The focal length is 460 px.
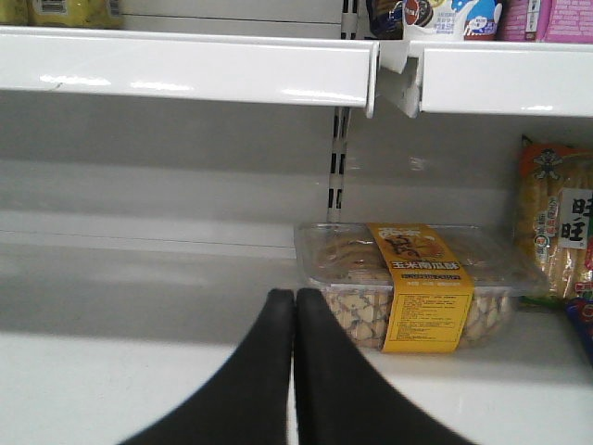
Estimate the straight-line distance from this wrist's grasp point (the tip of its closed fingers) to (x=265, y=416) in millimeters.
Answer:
56

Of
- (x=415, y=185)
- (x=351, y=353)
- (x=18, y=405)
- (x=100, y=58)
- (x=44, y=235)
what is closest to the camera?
(x=351, y=353)

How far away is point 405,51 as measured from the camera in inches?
8.52

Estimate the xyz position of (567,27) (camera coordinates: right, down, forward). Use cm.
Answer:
(16.4, -10.8, 27.7)

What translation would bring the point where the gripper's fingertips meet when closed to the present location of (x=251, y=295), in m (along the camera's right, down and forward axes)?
(-0.053, 0.079, 0.445)

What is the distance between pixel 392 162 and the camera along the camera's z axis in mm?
598

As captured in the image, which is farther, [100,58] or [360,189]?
[360,189]

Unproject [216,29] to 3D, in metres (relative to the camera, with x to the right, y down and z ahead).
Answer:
(-0.093, -0.213, 0.552)

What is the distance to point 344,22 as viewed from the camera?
0.546m

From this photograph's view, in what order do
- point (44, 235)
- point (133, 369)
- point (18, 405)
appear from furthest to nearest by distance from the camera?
point (44, 235) > point (133, 369) > point (18, 405)

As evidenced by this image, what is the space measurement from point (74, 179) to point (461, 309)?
1.708ft

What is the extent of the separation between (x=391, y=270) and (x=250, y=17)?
0.340 metres

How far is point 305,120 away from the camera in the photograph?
58.6 cm

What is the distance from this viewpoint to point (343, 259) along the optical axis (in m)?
0.471

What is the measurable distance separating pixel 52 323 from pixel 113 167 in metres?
0.219

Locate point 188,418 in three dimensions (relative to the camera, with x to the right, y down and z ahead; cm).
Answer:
(-1.5, 2.9, 6.4)

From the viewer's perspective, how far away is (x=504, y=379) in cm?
43.3

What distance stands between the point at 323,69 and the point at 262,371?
0.177 m

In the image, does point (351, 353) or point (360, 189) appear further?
point (360, 189)

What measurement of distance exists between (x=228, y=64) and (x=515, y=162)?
473mm

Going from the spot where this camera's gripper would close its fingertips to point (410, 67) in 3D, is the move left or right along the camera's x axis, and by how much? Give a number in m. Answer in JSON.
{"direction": "right", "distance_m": 0.058}

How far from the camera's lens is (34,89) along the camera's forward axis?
23.2cm

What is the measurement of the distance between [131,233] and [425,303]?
0.429m

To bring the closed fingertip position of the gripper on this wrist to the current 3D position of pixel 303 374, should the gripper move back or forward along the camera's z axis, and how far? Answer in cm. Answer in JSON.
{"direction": "back", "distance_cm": 3.0}

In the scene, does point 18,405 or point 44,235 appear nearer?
point 18,405

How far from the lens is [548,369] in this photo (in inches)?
17.65

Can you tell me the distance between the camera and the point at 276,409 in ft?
0.219
